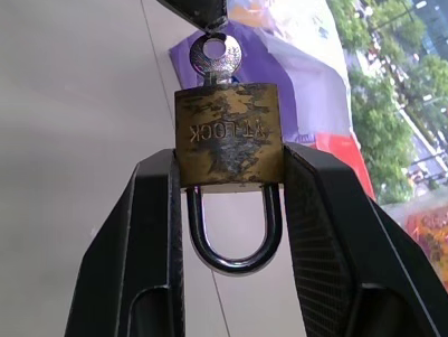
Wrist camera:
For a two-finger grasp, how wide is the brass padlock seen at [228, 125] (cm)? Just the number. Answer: 2.4
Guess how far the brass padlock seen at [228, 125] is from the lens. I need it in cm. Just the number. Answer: 10.1
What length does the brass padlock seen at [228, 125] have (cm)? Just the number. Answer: 5.9
